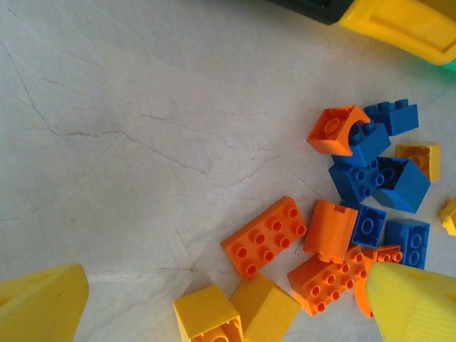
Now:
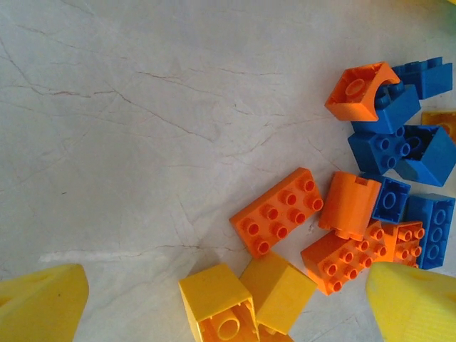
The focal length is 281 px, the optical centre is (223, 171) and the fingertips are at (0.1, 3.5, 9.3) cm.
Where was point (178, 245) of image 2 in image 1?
[173, 268]
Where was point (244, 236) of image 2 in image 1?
[233, 260]
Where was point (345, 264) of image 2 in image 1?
[328, 286]
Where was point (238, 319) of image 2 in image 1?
[227, 337]
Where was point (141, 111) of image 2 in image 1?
[143, 148]
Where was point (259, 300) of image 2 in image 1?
[247, 319]
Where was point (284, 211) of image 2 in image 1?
[270, 236]
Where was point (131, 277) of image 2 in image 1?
[129, 297]
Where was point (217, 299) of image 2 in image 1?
[207, 318]
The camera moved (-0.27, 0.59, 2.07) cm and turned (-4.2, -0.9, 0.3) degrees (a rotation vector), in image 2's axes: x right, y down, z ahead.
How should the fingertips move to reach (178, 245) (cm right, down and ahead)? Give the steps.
In image 1: (173, 268)
Lens distortion: small
Without the rotation = (173, 268) rotated by (4.2, 0.9, -0.3) degrees = (179, 245)
Disparity in x = 179 - 178 = 1 px, too small to triangulate
Depth ≈ 17.2 cm
Right of the camera = (x - centre x) × depth / focal length = (178 - 223) × 17.2 / 281 = -2.8 cm
Down from the camera = (y - centre y) × depth / focal length = (245 - 171) × 17.2 / 281 = 4.5 cm
Offset = (right, down, depth) - fingertips = (-2.8, 4.5, 17.2) - (0.1, 3.5, 9.3) = (-2.9, 1.0, 7.9) cm
Between the fingers? no
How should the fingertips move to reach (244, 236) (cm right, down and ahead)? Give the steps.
In image 1: (233, 260)
Lens distortion: small
Without the rotation = (233, 260) rotated by (4.2, 0.9, -0.3) degrees = (238, 238)
Disparity in x = 238 - 244 = -6 px, too small to triangulate
Depth ≈ 17.8 cm
Right of the camera = (x - centre x) × depth / focal length = (244 - 223) × 17.8 / 281 = 1.3 cm
Down from the camera = (y - centre y) × depth / focal length = (236 - 171) × 17.8 / 281 = 4.1 cm
Offset = (right, down, depth) - fingertips = (1.3, 4.1, 17.8) - (0.1, 3.5, 9.3) = (1.2, 0.6, 8.5) cm
Between the fingers? no
